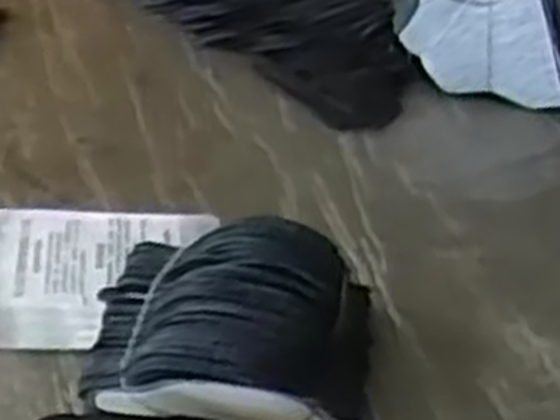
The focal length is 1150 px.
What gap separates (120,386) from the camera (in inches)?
22.44

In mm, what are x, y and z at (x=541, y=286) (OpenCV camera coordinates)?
(162, 47, 715)

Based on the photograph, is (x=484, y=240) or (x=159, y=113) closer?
(x=484, y=240)

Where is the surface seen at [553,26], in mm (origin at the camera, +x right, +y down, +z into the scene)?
(197, -132, 831)

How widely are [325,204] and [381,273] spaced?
7.4 cm

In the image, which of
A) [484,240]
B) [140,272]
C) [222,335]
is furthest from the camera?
[484,240]

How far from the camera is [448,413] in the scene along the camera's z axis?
24.29 inches

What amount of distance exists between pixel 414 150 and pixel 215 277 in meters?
0.307

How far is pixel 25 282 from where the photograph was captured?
0.639 metres

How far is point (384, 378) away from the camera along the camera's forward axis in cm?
63.2

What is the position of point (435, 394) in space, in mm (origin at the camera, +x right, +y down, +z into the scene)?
(84, 100, 628)

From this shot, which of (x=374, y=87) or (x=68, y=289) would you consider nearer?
(x=68, y=289)

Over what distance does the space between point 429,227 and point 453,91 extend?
6.68 inches

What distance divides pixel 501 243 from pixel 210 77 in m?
0.268

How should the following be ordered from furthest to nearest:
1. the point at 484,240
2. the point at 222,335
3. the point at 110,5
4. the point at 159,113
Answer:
the point at 110,5
the point at 159,113
the point at 484,240
the point at 222,335

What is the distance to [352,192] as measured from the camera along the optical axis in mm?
776

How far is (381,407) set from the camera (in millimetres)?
614

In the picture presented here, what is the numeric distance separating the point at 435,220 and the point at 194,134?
18.4 centimetres

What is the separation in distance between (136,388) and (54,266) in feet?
0.385

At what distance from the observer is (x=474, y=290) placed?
2.316 feet

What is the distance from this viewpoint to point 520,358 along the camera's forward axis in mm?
661

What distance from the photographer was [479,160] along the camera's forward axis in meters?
0.818

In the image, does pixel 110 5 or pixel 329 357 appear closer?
pixel 329 357
